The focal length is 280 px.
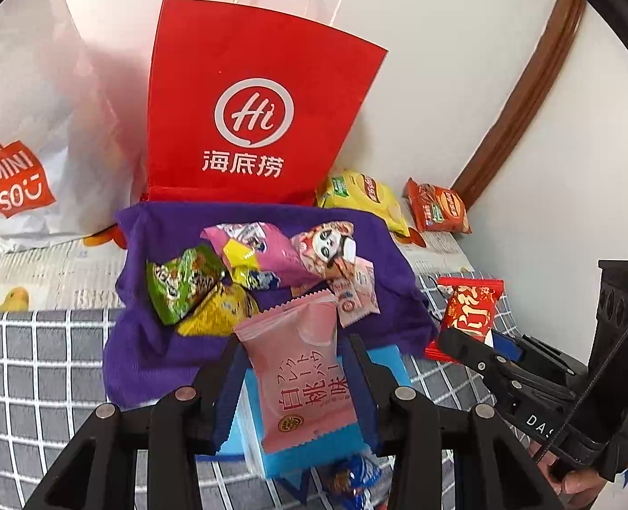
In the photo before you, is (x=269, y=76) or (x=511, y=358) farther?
(x=269, y=76)

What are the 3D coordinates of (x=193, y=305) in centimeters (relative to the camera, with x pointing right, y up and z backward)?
(-11.3, -4.7, -23.9)

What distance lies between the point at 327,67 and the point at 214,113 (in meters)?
0.125

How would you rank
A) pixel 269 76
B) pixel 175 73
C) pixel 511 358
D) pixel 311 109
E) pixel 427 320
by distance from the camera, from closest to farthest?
pixel 511 358, pixel 175 73, pixel 269 76, pixel 311 109, pixel 427 320

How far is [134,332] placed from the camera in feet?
0.611

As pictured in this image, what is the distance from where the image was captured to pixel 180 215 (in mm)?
301

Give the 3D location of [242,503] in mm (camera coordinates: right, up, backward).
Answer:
(-56, -205, -154)

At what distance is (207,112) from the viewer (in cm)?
24.2

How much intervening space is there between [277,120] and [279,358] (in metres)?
0.253

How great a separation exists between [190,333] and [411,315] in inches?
10.36

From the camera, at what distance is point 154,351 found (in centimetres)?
19.9

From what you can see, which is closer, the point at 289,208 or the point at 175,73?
the point at 175,73

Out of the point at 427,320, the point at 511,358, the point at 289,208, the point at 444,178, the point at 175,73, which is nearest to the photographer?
the point at 511,358

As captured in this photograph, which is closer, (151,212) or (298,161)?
(151,212)

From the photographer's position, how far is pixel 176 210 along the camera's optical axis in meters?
0.298

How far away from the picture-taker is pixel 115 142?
0.758 feet

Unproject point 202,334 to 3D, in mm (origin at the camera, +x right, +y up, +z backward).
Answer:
(-103, -74, -235)

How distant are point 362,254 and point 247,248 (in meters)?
0.202

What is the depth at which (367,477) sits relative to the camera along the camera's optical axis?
19.2cm

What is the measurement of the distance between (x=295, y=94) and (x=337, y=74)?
0.050 metres

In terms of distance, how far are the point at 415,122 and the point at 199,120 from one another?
1.337 feet

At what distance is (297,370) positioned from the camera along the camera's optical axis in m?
0.110

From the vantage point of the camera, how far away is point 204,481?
157 mm
